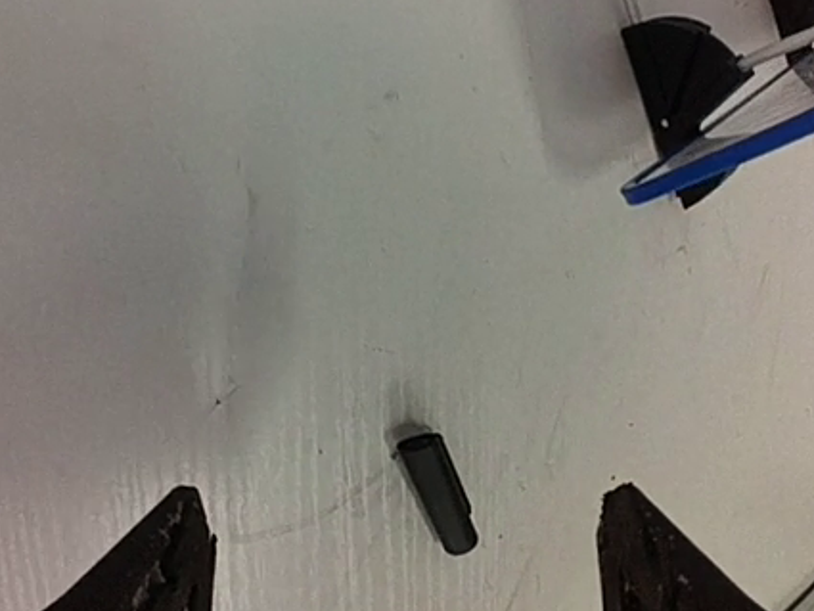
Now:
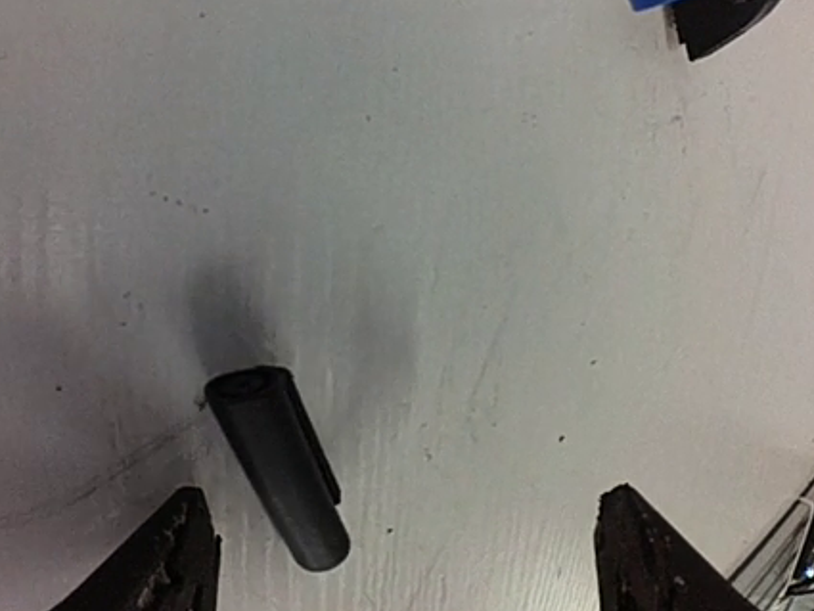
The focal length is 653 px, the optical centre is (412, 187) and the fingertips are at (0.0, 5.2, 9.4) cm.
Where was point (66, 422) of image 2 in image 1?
[323, 470]
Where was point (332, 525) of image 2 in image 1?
[467, 526]
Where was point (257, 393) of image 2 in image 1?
[425, 447]
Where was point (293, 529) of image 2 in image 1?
[445, 529]
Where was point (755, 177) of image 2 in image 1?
[759, 273]
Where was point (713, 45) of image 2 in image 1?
[702, 193]
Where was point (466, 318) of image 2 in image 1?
[540, 402]
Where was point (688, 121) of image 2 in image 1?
[691, 248]
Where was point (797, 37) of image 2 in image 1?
[787, 157]
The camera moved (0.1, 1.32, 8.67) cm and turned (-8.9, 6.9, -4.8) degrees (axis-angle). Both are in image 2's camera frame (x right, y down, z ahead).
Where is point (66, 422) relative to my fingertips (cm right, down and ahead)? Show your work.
Match in image 1: (323, 470)
Lens distortion: too large to triangulate
Depth by eye ~ 8.1 cm
Right of the camera ~ -5.0 cm
Down from the camera ~ 3.4 cm
From the fingertips = (right, down, depth) - fingertips = (-5.0, 3.4, 8.1) - (0.0, 5.2, 9.4) = (-5.0, -1.8, -1.3) cm
Between the fingers? no
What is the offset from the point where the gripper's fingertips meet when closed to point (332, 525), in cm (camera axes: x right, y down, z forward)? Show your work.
Match in image 1: (467, 526)
Lens distortion: too large to triangulate
Depth by eye ~ 10.2 cm
Right of the camera ~ -1.4 cm
Down from the camera ~ 5.8 cm
From the fingertips = (right, down, depth) - fingertips = (-1.4, 5.8, 10.2) - (0.0, 5.2, 9.4) = (-1.4, 0.6, 0.8) cm
Between the fingers? yes
